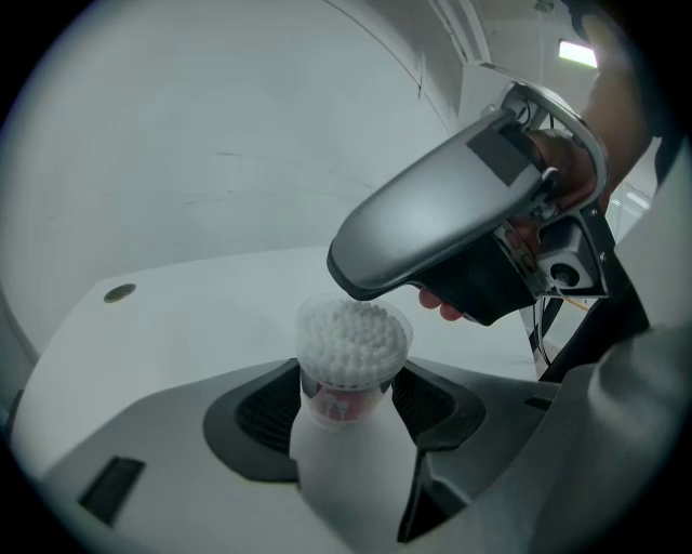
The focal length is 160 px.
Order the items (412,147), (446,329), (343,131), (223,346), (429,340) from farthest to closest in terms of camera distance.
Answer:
(412,147)
(343,131)
(446,329)
(429,340)
(223,346)

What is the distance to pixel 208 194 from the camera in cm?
41.4

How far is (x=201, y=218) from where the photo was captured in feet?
1.405

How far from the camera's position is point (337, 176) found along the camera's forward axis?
0.737m

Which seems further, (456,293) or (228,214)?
(228,214)

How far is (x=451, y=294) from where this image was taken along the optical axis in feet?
0.252

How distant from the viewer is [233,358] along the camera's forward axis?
0.426ft

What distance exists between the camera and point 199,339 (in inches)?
5.35

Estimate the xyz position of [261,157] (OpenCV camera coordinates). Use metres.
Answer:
(-0.311, -0.444, 0.482)

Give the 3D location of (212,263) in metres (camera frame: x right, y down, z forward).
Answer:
(-0.305, -0.033, 0.314)

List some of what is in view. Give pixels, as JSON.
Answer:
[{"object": "cotton swab container", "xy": [342, 392]}, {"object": "clear lid", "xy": [356, 326]}]

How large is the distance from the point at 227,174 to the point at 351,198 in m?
0.611

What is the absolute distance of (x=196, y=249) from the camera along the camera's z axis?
448 mm

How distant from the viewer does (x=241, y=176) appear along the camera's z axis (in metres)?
0.467

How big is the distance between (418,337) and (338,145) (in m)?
0.868

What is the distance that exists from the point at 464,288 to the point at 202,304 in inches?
11.39

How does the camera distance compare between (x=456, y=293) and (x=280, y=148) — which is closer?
(x=456, y=293)

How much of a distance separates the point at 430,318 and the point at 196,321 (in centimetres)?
38.3
